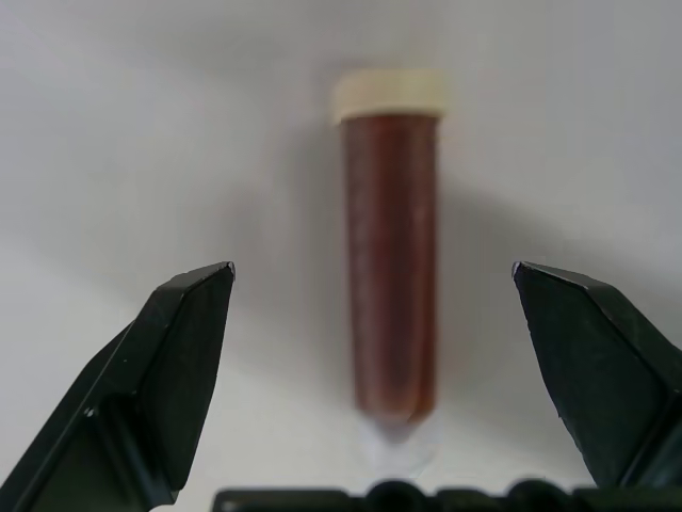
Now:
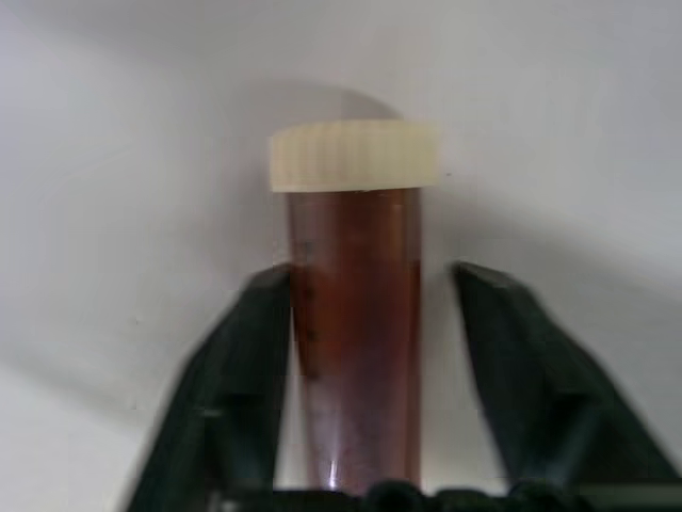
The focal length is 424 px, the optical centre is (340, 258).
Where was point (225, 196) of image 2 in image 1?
[291, 157]
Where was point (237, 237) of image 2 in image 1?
[298, 187]
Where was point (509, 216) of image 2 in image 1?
[507, 170]
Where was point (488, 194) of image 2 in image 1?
[489, 153]
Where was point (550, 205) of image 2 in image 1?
[540, 162]
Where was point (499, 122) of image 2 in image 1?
[498, 98]
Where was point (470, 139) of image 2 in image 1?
[475, 111]
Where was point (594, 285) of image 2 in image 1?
[578, 226]
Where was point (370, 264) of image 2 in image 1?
[394, 196]
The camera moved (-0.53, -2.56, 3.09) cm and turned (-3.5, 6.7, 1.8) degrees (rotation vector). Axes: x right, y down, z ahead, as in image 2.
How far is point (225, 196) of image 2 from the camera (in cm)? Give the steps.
Same point in image 1: (291, 157)
Lens distortion: small
Without the rotation = (291, 157) rotated by (3.5, -6.7, -1.8) degrees = (235, 129)
Parallax in y = 129 - 196 = -67 px
Pixels from centre = 129 - 258 = -129 px
Depth = (focal length · move down - pixels from centre · move ahead) / parallax = (424 · (-2.56) - (-129) · 3.09) / (-67) = (-1085.44 - (-398.61)) / (-67) = -686.83 / (-67) = 10.3 cm
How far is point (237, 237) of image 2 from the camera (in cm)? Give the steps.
Same point in image 1: (298, 187)
Lens distortion: small
Without the rotation = (298, 187) rotated by (3.5, -6.7, -1.8) degrees = (244, 161)
Parallax in y = 161 - 237 = -76 px
Pixels from centre = 161 - 258 = -97 px
Depth = (focal length · move down - pixels from centre · move ahead) / parallax = (424 · (-2.56) - (-97) · 3.09) / (-76) = (-1085.44 - (-299.73)) / (-76) = -785.71 / (-76) = 10.3 cm
